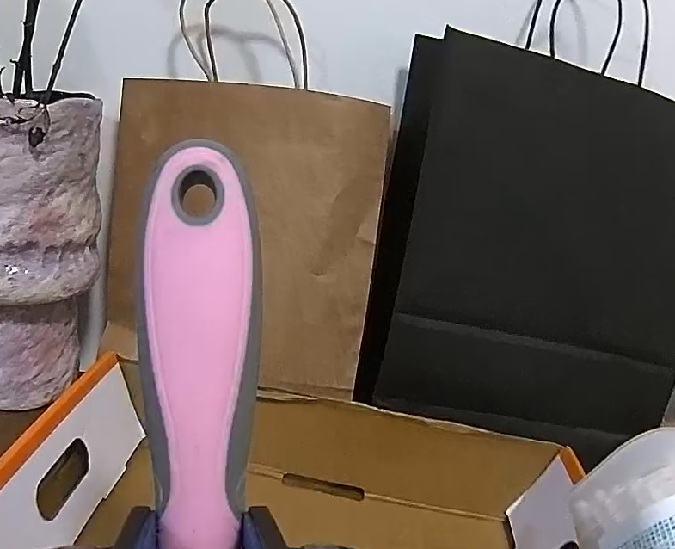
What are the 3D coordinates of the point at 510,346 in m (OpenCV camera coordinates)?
(0.125, 0.048, 0.448)

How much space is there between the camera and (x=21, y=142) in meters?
0.372

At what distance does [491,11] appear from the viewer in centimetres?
49.1

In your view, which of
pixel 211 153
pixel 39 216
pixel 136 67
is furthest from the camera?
pixel 136 67

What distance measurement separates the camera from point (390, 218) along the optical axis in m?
0.477

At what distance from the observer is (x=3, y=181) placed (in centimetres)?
37.3

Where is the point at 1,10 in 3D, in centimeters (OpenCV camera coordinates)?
(-26.5, -23.2, 45.2)

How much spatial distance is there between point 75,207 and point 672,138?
0.432 m

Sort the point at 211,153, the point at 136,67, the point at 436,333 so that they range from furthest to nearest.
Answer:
the point at 136,67 > the point at 436,333 > the point at 211,153

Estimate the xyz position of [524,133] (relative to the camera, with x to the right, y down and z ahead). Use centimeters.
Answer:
(12.9, -9.6, 41.8)

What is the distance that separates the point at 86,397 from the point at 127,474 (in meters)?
0.067

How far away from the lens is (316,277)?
46.2cm

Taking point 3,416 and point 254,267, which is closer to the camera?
point 254,267

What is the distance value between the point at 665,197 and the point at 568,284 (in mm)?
103

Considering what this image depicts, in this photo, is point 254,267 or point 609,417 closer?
point 254,267

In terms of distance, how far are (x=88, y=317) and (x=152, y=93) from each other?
7.74 inches

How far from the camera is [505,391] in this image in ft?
1.494

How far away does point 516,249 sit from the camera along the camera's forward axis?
1.420 ft

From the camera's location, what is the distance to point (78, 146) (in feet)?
1.329

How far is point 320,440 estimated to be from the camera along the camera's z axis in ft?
1.380

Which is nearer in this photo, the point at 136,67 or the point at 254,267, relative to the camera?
the point at 254,267

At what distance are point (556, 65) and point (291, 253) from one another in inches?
9.18

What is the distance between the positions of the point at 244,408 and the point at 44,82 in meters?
0.436
